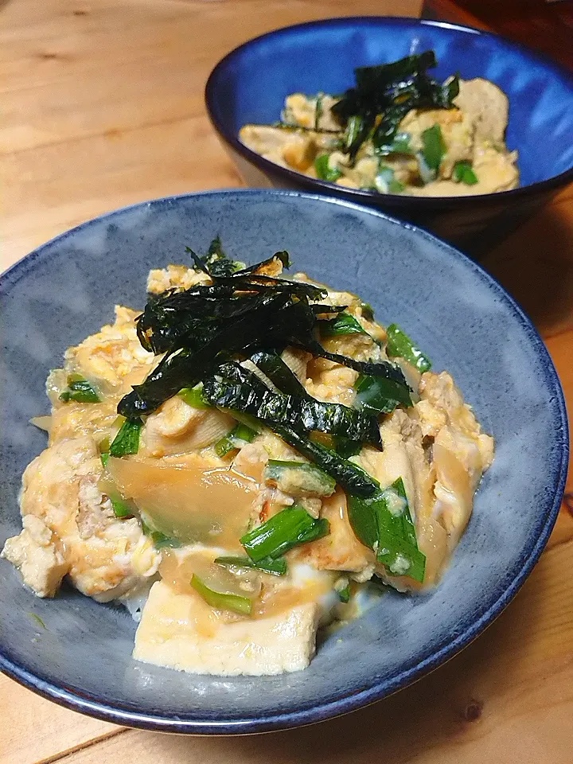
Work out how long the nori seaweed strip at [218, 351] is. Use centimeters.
6.4
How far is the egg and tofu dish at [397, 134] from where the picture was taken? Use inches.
17.4
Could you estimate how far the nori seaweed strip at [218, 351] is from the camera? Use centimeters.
29.7
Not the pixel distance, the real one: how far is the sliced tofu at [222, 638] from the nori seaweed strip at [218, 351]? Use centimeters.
8.3
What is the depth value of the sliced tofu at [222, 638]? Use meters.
0.282
